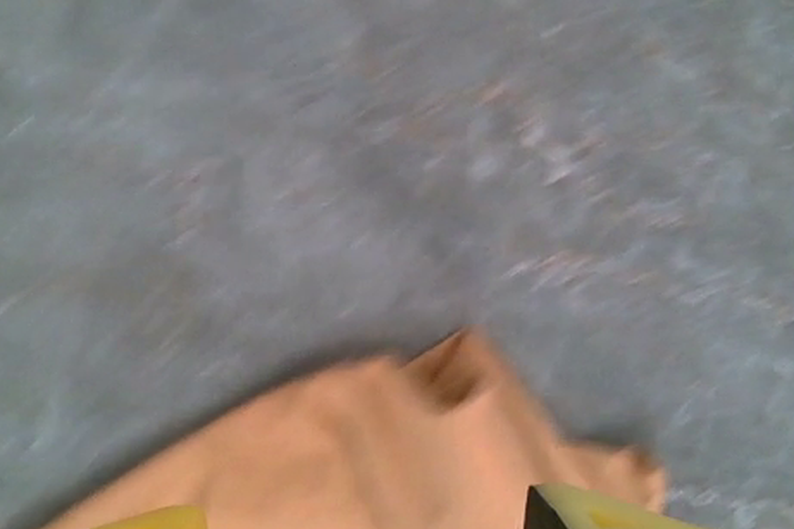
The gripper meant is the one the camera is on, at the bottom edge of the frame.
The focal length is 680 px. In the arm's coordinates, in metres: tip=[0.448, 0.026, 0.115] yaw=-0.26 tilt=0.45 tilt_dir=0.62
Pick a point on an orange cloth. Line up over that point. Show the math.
Orange cloth: at (359, 491)
Spot straight below the gripper: (262, 359)
Gap right in the picture ~ 0.027 m
Gap up in the picture ~ -0.043 m
Picture right, in the arm's axes = (cos(yaw), sin(yaw)) = (cos(-0.26), sin(-0.26)) = (0.966, -0.257)
Picture up, in the arm's axes = (-sin(yaw), cos(yaw)) = (0.257, 0.966)
Move = gap right * picture right + gap up * picture up = 0.027 * (0.966, -0.257) + (-0.043) * (0.257, 0.966) = (0.015, -0.048) m
New position = tip + move = (0.448, 0.026) + (0.015, -0.048) = (0.463, -0.022) m
Distance to move = sqrt(0.015**2 + (-0.048)**2) = 0.050 m
Lined up already (within 0.02 m)? 0.050 >= 0.02, so no
